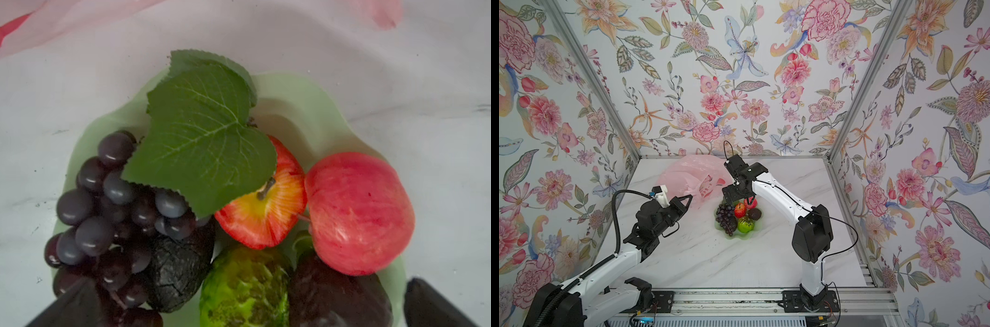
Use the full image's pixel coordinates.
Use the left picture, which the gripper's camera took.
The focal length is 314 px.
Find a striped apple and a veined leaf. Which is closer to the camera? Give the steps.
Striped apple: pixel (262, 211), depth ≈ 18.9 cm
Veined leaf: pixel (204, 143), depth ≈ 15.8 cm
Depths: 15.8 < 18.9
Answer: veined leaf
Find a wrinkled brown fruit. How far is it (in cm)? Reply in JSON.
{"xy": [338, 314], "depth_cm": 16.6}
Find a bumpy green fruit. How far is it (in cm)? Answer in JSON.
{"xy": [246, 308], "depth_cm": 18.8}
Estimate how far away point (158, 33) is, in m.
0.251
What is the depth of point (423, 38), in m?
0.244
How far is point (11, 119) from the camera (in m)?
0.259
